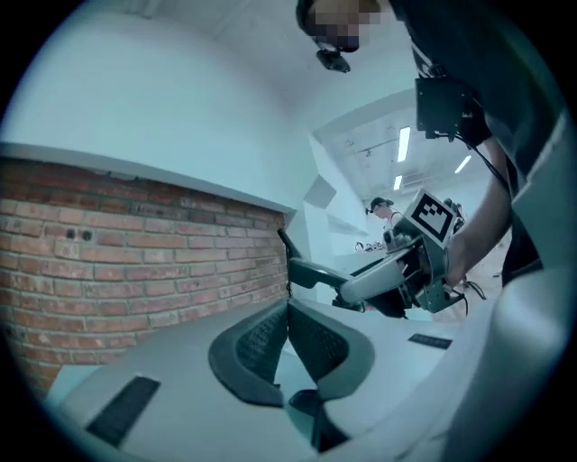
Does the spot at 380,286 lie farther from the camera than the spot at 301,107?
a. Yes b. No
b

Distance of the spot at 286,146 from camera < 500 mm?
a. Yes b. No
b

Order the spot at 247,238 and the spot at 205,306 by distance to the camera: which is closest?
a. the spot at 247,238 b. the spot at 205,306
b

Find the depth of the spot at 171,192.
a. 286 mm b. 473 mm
b

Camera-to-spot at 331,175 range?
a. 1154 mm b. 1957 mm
a

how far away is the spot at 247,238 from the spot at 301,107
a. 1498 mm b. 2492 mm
a

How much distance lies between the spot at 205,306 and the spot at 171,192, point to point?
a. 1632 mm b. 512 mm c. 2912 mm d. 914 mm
b

